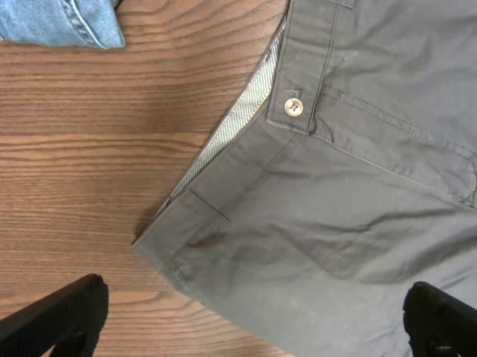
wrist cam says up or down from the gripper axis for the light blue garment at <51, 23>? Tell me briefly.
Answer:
Up.
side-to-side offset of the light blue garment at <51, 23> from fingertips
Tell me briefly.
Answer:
14.8 centimetres to the left or so.
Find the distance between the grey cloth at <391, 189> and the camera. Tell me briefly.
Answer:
Around 30.3 centimetres.
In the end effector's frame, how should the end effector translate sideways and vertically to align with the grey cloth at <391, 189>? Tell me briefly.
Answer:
Go 12.5 centimetres to the right and 7.0 centimetres down.
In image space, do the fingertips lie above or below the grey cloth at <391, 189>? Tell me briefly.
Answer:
The fingertips appear below the grey cloth at <391, 189> in the image.
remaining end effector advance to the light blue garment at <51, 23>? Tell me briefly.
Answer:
I'd say 18.3 centimetres.
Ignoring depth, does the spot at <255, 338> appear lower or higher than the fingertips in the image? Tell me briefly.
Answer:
The spot at <255, 338> is lower in the image.
